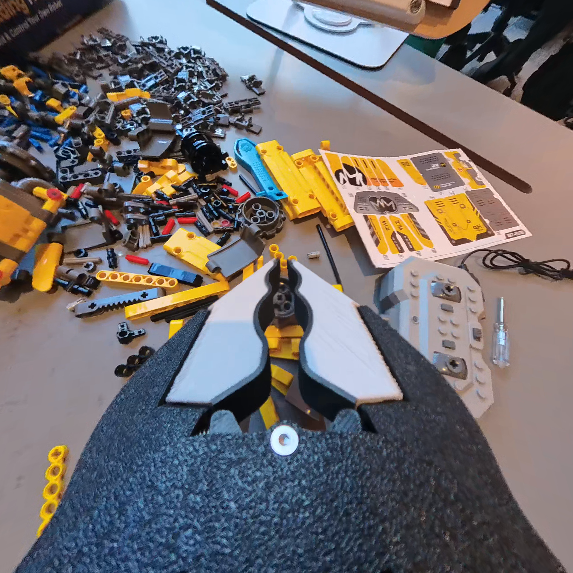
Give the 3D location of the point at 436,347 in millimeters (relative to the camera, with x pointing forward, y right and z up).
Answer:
(144, 90, -37)

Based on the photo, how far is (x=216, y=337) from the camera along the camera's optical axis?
3.25 inches

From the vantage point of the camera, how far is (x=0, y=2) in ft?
0.766

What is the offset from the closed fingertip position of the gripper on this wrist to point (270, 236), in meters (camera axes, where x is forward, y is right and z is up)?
(0.049, -0.013, 0.028)

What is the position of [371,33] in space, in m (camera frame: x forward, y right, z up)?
(0.370, 0.131, 0.389)

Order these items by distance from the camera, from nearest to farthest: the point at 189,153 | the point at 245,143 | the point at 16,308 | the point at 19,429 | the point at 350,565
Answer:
the point at 350,565 → the point at 19,429 → the point at 16,308 → the point at 189,153 → the point at 245,143

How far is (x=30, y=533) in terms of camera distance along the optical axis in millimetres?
120

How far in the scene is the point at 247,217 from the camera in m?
0.206

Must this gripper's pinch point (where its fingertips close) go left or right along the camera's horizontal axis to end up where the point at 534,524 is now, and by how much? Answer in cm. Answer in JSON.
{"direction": "right", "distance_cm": 14.8}

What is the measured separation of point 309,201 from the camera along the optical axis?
0.205 metres

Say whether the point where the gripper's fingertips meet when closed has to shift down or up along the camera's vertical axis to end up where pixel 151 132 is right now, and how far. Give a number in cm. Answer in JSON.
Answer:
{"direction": "up", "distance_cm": 13.2}

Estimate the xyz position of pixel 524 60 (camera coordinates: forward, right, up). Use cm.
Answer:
(137.8, 136.4, 129.5)

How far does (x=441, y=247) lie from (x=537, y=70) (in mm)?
1979

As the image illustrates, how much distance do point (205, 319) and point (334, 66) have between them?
16.03 inches

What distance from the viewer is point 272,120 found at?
0.270m

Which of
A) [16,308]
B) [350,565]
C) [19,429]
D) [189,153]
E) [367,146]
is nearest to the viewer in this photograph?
[350,565]

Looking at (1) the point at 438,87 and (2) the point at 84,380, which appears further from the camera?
(1) the point at 438,87

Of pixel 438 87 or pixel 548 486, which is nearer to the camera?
pixel 548 486

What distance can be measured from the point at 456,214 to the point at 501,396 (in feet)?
0.545

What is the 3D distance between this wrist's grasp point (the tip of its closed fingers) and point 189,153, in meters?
0.140

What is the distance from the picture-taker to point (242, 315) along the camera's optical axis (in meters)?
0.092

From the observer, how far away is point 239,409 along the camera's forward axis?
68mm

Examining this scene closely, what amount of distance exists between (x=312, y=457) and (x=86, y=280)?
19.3 cm

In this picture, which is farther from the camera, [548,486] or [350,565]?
[548,486]

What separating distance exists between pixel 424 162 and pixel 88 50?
399 millimetres

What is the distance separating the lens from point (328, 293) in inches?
4.16

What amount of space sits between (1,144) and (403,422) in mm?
285
